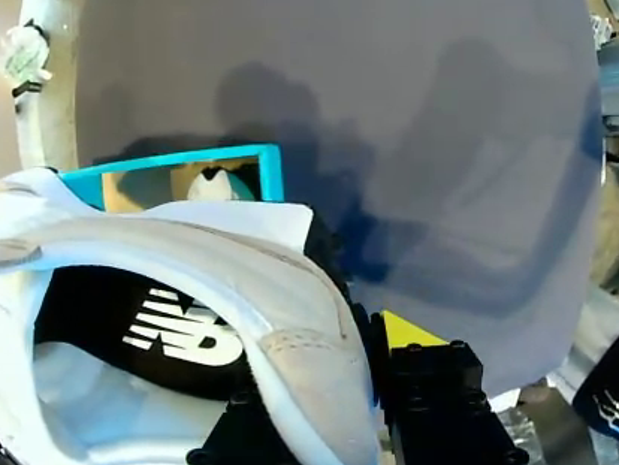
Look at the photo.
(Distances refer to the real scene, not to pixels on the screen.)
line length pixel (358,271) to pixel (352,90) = 10.3 in.
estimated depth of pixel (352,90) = 15.5 in.
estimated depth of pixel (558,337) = 21.8 in.
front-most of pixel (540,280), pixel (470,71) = Pixel (470,71).
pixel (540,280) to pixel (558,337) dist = 8.5 in.
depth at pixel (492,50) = 14.7 in.
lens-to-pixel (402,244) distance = 18.1 in.
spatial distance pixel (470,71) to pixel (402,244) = 11.4 in.
